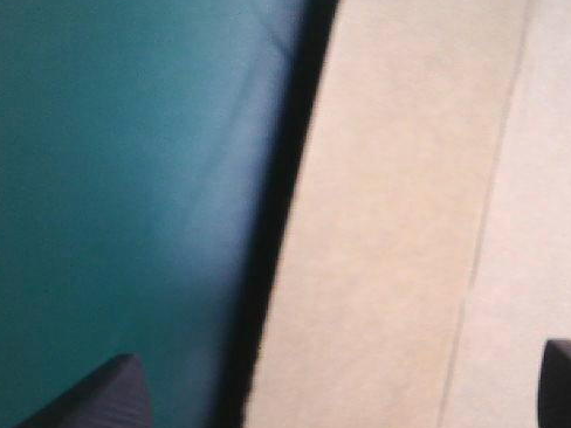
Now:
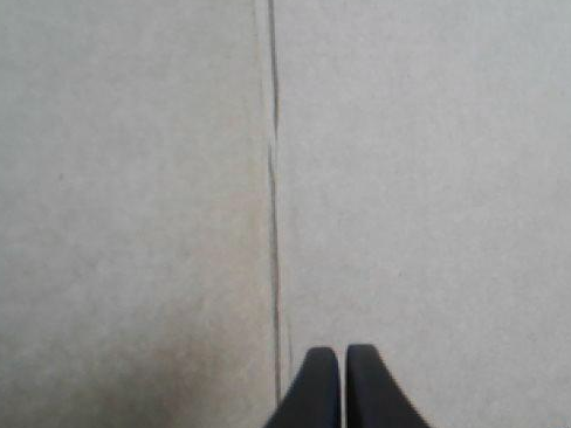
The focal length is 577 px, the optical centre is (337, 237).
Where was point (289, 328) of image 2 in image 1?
[450, 416]
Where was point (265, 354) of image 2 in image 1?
out of view
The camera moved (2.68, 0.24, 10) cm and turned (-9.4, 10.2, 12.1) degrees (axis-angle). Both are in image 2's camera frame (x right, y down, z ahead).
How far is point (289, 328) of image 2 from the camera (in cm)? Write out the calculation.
Same point in image 1: (450, 416)
Lens distortion: small
Corrected for the turn = (450, 416) rotated by (9.4, -10.2, -12.1) degrees = (368, 299)
Shift in x = 368 - 289 = 79 px
Pixels from centre = 368 - 337 = 31 px
Depth = (focal length × move right - pixels from centre × move ahead) / shift = (577 × 2.68 - 31 × 10) / 79 = (1546.36 - 310) / 79 = 1236.36 / 79 = 15.7 cm
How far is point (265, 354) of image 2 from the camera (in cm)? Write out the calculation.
Same point in image 1: out of view, so can't triangulate
Depth ≈ 15.5 cm
